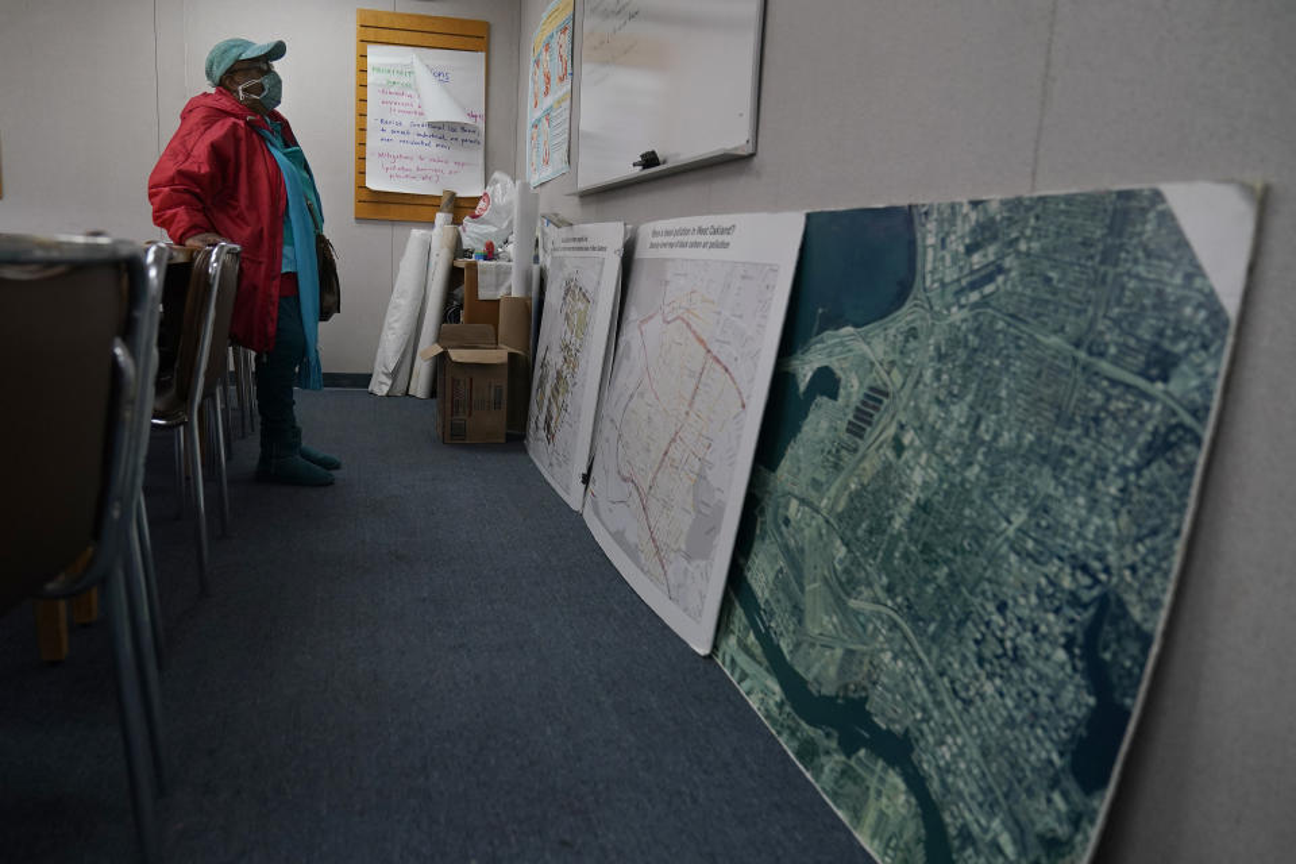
Question: Is the cardboard box at (519, 361) less than 2 meters from the camera? Yes or no?
Answer: no

Question: Measured from the camera, is the green cap at (239, 53) farther than the street map poster at (690, 404)? Yes or no?
Answer: yes

Question: Is the stacked chair at (201, 386) nearer than 2 meters to the camera or not? Yes or no?
Answer: no

Question: Give me the range from the camera to the point at (1291, 126).
Answer: Estimated at 1.85 meters.

